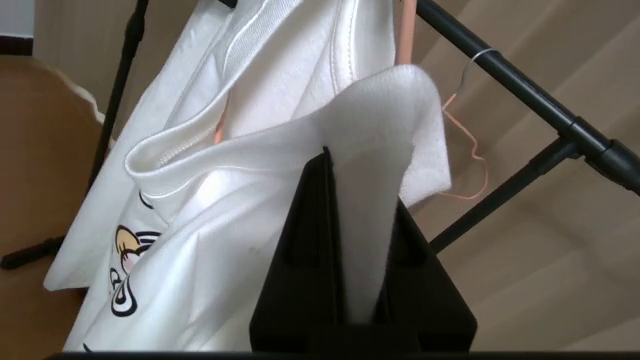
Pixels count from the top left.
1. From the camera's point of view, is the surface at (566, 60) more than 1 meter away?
nope
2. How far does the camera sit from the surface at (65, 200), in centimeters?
It's roughly 118.4 centimeters from the lens.
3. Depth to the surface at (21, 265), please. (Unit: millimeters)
About 985 millimeters.
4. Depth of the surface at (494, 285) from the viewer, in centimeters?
It's about 71.4 centimeters away.
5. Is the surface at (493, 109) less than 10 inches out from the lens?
nope
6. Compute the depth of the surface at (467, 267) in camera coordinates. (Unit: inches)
Maybe 29.1 inches.
